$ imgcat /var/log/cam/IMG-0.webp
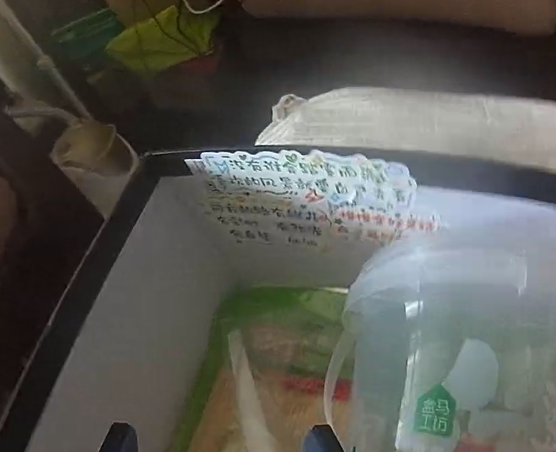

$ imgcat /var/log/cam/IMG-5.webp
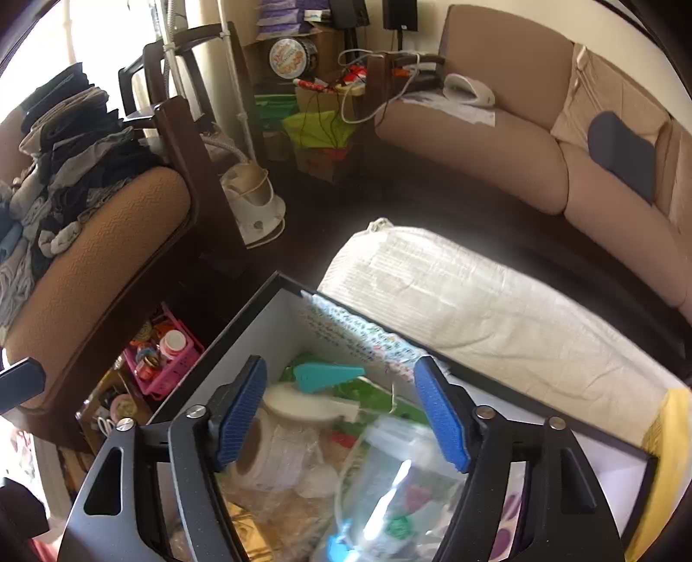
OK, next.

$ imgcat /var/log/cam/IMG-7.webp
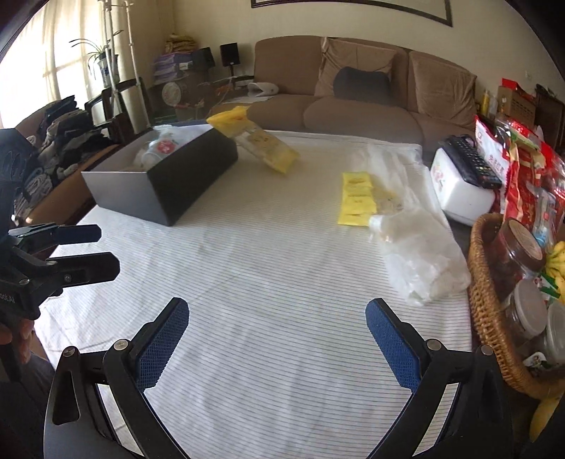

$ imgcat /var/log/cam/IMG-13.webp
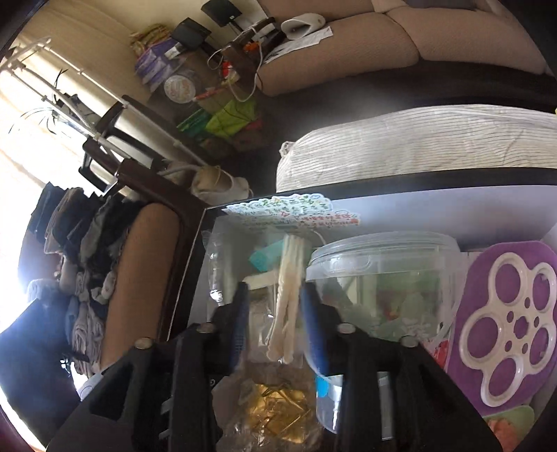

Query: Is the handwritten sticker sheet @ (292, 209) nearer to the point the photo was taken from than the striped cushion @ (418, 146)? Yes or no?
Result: yes
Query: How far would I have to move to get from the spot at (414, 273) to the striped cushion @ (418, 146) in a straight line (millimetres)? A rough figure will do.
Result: roughly 207mm
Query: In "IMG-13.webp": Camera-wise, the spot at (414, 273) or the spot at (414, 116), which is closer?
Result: the spot at (414, 273)
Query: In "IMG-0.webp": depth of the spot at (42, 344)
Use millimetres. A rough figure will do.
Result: roughly 133mm
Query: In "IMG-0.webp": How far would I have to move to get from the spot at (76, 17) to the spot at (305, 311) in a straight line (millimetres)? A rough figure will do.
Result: roughly 1454mm
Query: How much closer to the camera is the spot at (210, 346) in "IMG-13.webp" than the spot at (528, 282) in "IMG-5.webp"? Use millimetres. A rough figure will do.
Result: 186mm
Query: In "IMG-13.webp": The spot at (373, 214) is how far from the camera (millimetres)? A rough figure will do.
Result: roughly 131mm
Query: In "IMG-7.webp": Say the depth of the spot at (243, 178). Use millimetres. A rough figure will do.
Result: roughly 470mm
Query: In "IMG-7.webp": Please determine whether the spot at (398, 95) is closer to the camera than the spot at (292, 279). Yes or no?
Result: no
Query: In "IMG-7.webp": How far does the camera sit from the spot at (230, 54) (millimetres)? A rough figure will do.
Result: roughly 1362mm
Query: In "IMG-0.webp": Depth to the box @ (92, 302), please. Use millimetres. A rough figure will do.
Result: roughly 150mm
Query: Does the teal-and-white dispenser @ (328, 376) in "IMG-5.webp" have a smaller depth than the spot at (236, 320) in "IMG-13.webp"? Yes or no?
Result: no
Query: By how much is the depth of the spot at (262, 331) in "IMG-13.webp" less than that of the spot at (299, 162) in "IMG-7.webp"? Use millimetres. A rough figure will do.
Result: 346mm
